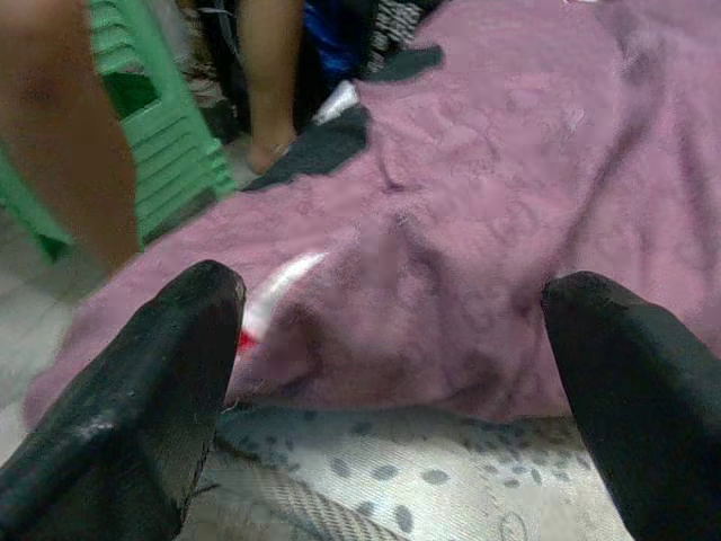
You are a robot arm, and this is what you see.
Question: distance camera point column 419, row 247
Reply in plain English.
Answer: The scene depth at point column 419, row 247 is 118mm.

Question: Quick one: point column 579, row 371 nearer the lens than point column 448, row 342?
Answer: Yep.

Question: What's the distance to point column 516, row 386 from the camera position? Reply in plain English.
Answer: Point column 516, row 386 appears at a camera distance of 124mm.

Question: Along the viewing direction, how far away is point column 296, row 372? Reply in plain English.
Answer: Along the camera's viewing axis, point column 296, row 372 is 124mm out.

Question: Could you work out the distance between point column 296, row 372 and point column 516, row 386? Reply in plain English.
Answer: The 3D distance between point column 296, row 372 and point column 516, row 386 comes to 59mm.

